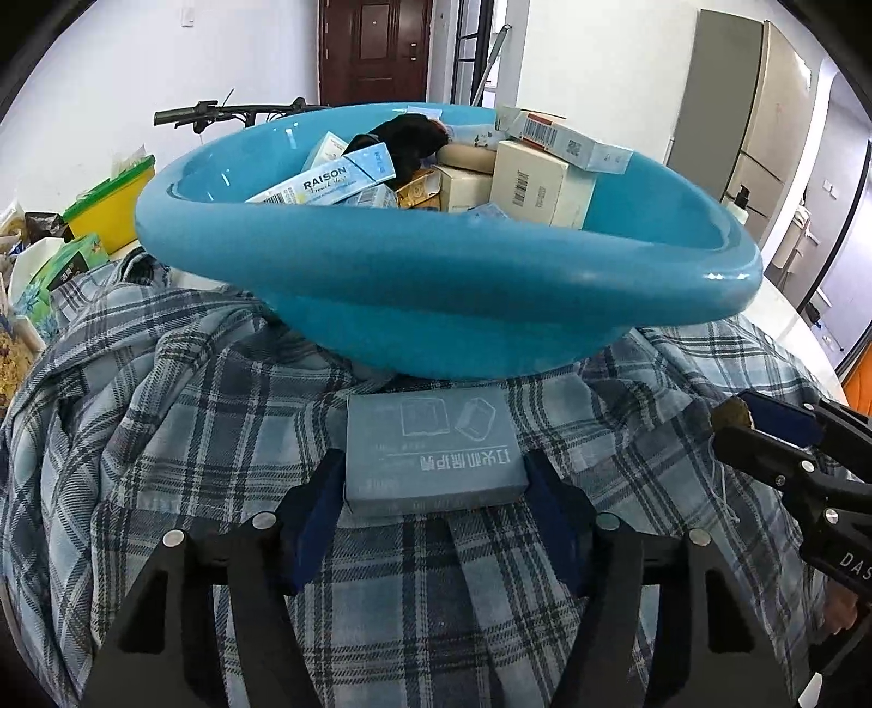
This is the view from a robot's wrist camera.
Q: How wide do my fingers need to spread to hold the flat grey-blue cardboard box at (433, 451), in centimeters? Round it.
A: ~6 cm
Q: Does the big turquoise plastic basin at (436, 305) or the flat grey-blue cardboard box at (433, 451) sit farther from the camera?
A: The flat grey-blue cardboard box
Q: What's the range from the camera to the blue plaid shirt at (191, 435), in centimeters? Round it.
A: ~12 cm
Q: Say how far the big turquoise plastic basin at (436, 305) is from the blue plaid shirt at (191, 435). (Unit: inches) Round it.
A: ~5 in
